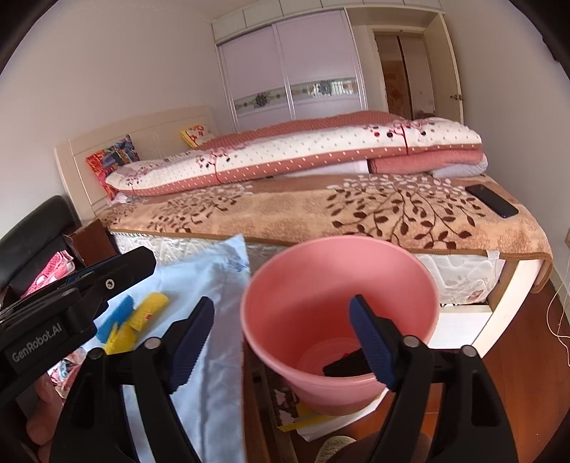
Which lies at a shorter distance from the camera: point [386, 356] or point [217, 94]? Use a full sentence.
For point [386, 356] versus point [217, 94], closer to the camera is point [386, 356].

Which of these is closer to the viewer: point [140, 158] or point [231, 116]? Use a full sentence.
Looking at point [140, 158] and point [231, 116], the camera sits closer to point [140, 158].

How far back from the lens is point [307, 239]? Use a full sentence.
Point [307, 239] is at a depth of 16.8 inches.

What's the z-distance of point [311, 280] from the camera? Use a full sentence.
From the viewpoint of this photo, point [311, 280] is 13.4 inches away.

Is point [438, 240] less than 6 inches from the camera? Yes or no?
no

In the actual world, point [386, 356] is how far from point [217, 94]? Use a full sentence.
Measured in 3D, the distance from point [386, 356] to point [217, 94] is 120.3 inches.

